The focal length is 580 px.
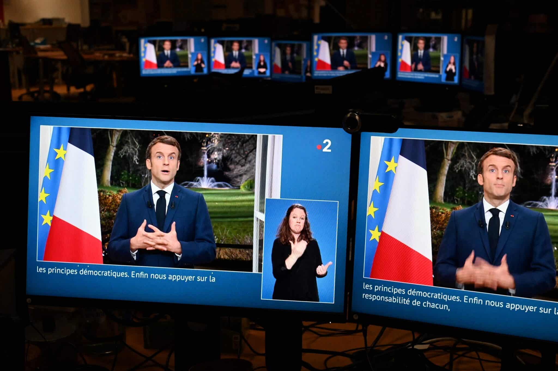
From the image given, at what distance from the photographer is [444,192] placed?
1062 mm

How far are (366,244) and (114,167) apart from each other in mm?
519

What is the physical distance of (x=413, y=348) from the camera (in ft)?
4.24

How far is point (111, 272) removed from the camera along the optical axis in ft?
3.82

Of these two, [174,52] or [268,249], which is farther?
[174,52]

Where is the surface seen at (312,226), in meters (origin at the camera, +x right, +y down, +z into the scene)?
(0.07, 0.08, 1.12)

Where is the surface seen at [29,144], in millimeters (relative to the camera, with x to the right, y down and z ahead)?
(-499, -82, 1154)

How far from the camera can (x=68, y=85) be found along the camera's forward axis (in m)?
9.38

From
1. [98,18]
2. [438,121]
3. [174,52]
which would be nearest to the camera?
[438,121]

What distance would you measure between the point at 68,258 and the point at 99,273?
0.07 m

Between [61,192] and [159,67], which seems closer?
[61,192]

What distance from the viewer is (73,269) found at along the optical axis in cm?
117

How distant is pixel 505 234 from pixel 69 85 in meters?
9.19

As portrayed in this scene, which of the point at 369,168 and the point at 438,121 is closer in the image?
the point at 369,168

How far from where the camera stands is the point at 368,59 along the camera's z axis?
16.3 ft

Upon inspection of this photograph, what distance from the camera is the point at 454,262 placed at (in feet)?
3.48

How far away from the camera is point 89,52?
969 centimetres

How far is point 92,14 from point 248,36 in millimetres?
7434

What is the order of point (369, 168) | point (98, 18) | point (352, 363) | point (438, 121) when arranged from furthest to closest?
point (98, 18) → point (438, 121) → point (352, 363) → point (369, 168)

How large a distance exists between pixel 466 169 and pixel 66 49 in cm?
804

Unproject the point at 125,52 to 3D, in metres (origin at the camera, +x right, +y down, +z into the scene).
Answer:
(-2.52, -2.19, 9.49)

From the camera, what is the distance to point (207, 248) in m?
1.14

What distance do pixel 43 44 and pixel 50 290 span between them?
10.3 m
